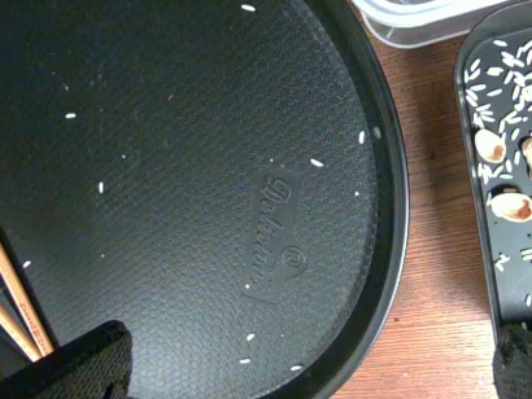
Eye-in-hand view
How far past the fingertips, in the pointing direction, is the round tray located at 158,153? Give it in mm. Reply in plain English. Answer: In the pointing direction, the distance still to close between the jaws and the round tray located at 158,153 is 165 millimeters.
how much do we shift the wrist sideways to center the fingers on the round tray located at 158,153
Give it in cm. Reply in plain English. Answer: The sideways correction needed to align the end effector with the round tray located at 158,153 is 9.1 centimeters to the left.
